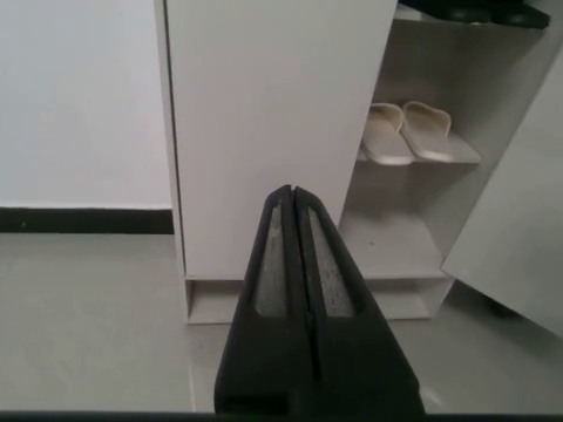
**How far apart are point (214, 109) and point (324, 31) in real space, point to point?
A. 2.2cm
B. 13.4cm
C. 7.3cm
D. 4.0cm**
B. 13.4cm

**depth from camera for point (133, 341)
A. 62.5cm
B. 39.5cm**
A. 62.5cm

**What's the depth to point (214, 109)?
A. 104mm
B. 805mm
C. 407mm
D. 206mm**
C. 407mm

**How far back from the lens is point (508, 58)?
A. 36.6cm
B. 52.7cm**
B. 52.7cm

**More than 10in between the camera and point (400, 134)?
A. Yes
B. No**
A. Yes

